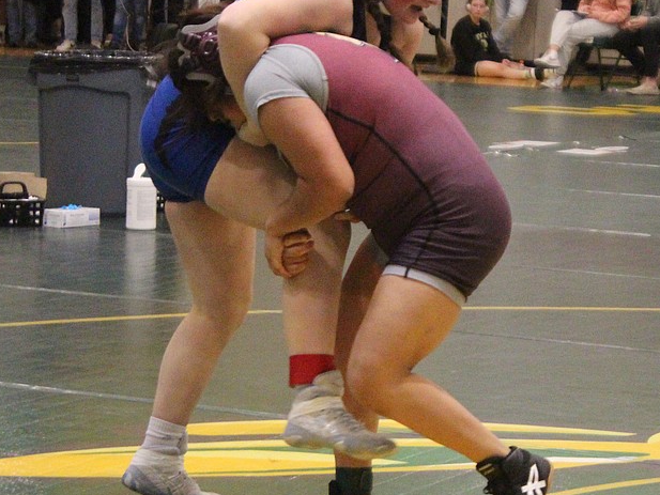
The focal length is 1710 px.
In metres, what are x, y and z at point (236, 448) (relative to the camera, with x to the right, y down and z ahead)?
(-0.26, 0.56, 4.81)

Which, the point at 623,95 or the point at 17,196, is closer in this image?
the point at 17,196

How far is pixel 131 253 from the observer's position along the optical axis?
8279mm

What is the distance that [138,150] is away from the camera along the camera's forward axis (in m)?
9.51

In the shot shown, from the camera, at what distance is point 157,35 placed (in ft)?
61.2

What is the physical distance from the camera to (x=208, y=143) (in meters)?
3.94

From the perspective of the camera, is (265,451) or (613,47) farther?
(613,47)

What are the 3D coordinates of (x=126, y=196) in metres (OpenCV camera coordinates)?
(-1.09, -0.28, 9.28)

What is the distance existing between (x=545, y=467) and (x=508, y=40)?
2000 cm

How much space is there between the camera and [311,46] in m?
3.64

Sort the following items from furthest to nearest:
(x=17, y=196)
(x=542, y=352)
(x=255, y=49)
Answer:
(x=17, y=196) → (x=542, y=352) → (x=255, y=49)

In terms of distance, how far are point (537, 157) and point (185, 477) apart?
8.92 m

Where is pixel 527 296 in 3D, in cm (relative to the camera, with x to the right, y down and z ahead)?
(86, 21, 738)

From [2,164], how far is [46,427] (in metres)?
6.91

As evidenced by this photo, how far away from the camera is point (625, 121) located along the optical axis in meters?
16.2

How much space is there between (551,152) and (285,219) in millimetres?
9732

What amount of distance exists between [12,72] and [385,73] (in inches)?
675

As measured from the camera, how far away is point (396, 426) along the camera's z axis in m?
5.14

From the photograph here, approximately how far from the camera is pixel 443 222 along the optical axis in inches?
144

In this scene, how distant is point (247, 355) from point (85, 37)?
19323mm

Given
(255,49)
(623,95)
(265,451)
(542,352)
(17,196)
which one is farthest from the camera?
(623,95)

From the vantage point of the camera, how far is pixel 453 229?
366cm
